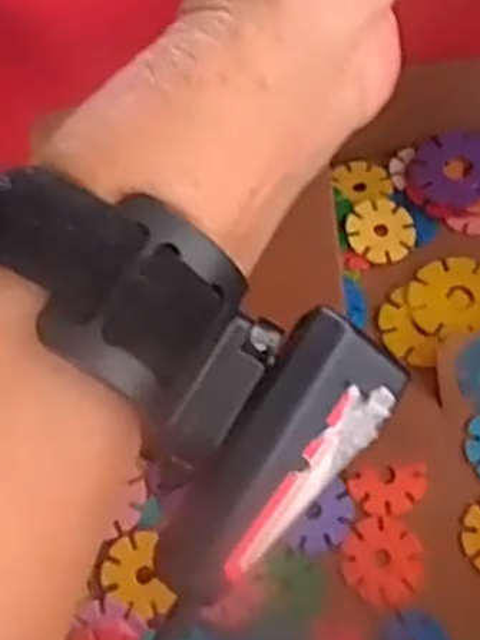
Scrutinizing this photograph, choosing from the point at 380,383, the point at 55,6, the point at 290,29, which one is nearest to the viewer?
the point at 290,29

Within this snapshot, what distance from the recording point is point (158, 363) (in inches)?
7.31

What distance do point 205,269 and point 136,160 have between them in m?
0.026

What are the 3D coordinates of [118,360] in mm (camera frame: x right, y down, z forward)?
(-23, 8, 182)

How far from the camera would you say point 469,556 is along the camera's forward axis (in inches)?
14.55

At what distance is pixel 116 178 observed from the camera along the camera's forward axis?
18.7cm

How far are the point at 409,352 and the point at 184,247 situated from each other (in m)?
0.227

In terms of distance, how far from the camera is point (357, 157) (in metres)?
0.453

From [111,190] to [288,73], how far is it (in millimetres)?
44

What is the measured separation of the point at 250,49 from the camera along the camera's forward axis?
0.189m

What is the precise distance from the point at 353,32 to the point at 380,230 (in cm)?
22.9

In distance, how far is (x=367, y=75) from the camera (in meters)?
0.213

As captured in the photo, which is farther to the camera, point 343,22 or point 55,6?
point 55,6

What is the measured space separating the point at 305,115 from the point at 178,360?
0.199 feet

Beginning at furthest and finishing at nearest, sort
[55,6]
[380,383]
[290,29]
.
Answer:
[55,6], [380,383], [290,29]

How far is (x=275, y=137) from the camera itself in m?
0.199

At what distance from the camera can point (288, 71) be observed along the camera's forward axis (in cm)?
19.4

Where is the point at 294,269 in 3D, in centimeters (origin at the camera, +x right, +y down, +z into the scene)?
(2.3, -2.1, 38.7)

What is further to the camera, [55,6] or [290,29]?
[55,6]

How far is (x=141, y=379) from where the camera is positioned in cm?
18.5

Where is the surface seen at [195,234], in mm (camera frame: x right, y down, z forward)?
(-9, -17, 191)

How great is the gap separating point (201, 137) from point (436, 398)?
22.4cm
